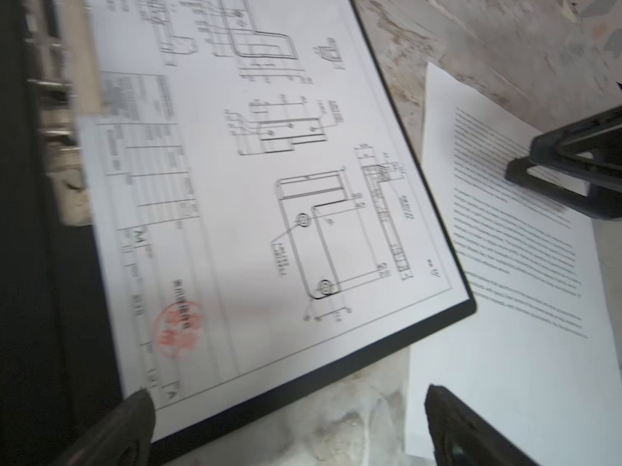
How far is the spot at (500, 207) from where the picture was taken?
[A] 397 mm [B] 157 mm [C] 250 mm [D] 99 mm
Answer: C
How far is the spot at (303, 134) from where the picture was taken?
[A] 55 mm [B] 101 mm [C] 188 mm
Answer: C
How far is the spot at (250, 179) from where the picture was taken?
[A] 745 mm [B] 161 mm [C] 75 mm [D] 347 mm
Answer: B
How far is the spot at (605, 462) from where the picture was taken?
[A] 205 mm [B] 923 mm [C] 97 mm [D] 435 mm
Answer: A
How far is the spot at (143, 82) from where the picture was taken?
[A] 535 mm [B] 232 mm [C] 352 mm [D] 153 mm
Answer: D
How far is the spot at (425, 149) from where the picture was taken?
[A] 143 mm [B] 387 mm [C] 87 mm [D] 235 mm
Answer: D
Could you estimate how far the spot at (418, 440) is from the camera?
[A] 25 mm [B] 83 mm [C] 45 mm [D] 154 mm
Answer: D
